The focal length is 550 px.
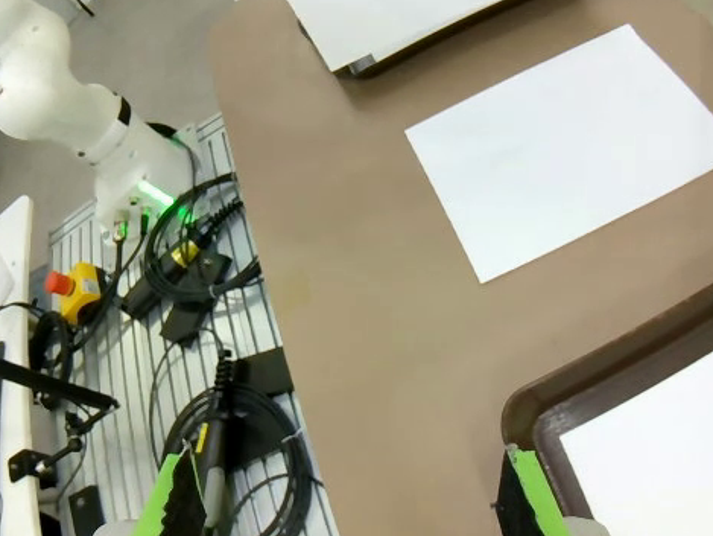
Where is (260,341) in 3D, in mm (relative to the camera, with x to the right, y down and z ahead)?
(-130, 99, 733)

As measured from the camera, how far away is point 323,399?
50.0 cm

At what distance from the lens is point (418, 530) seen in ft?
1.354

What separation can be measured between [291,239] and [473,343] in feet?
0.777

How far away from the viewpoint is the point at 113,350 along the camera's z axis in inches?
33.09

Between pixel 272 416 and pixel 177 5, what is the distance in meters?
3.037

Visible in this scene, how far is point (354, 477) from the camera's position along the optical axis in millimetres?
454

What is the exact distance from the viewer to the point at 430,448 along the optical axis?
44.1cm

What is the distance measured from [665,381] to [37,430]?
3.036ft

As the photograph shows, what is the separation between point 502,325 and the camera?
464mm

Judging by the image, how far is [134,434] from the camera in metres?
0.753

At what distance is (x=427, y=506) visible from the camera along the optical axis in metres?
0.419

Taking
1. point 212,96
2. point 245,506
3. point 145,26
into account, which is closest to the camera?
point 245,506

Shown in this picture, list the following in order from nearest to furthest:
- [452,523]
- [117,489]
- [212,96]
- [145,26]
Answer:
[452,523] → [117,489] → [212,96] → [145,26]

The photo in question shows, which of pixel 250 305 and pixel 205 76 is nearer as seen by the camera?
pixel 250 305

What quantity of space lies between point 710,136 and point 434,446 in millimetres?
399

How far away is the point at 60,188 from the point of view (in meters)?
2.592

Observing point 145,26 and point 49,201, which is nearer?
point 49,201

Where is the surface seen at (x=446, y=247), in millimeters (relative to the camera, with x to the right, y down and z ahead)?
(85, -20, 519)

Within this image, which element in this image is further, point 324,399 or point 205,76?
point 205,76

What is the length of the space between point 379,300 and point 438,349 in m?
0.079

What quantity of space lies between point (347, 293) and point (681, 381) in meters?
0.319

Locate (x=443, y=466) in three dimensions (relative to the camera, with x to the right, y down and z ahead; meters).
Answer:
(0.072, 0.163, 0.430)
